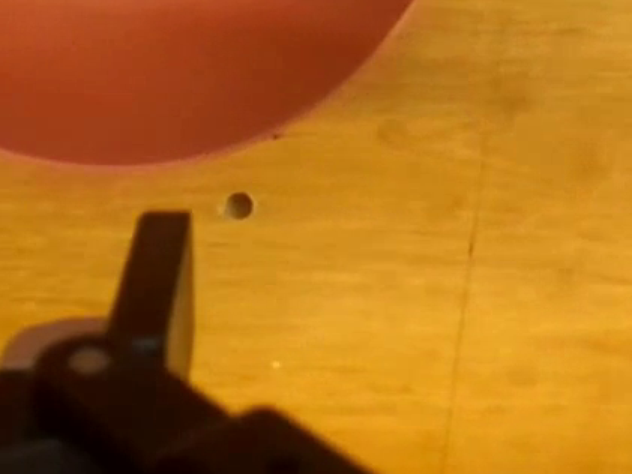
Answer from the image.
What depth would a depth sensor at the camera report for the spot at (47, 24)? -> I'd estimate 30.2 cm.
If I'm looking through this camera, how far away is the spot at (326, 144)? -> 35.3 cm.
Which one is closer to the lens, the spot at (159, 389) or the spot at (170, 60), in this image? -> The spot at (159, 389).
